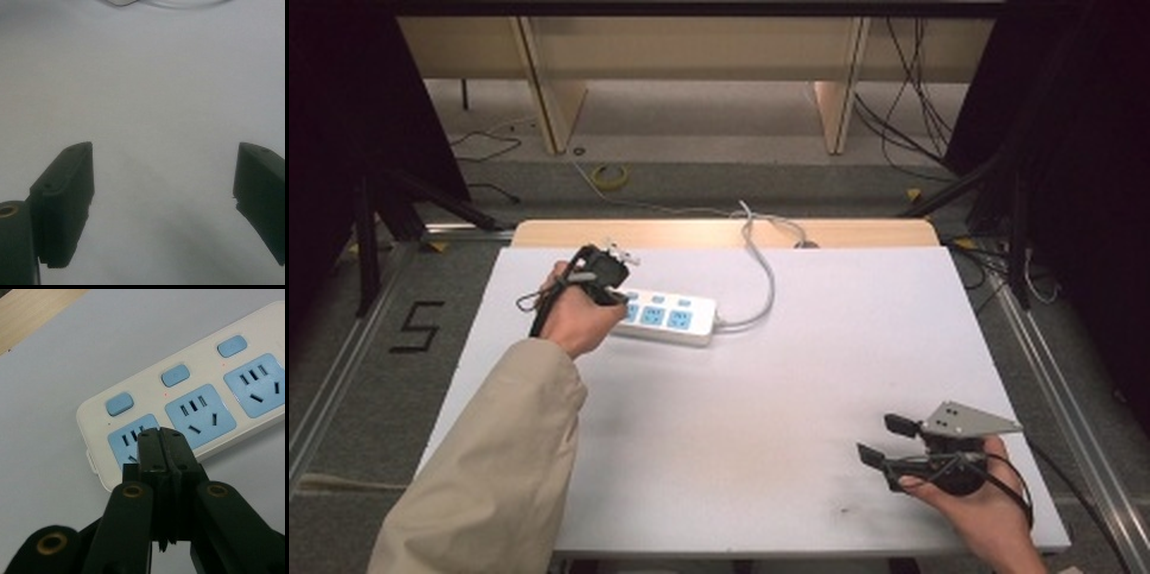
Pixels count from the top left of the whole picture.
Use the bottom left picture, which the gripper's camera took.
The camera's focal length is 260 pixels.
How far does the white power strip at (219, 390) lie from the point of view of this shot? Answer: 16.4 cm
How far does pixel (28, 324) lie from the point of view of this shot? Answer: 28.5 cm
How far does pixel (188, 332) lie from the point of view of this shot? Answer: 21.5 cm
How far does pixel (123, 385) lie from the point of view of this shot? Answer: 17.9 cm
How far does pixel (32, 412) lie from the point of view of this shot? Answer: 22.3 cm
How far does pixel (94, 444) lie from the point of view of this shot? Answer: 17.1 cm
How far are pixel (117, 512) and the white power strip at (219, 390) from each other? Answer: 12.3 cm
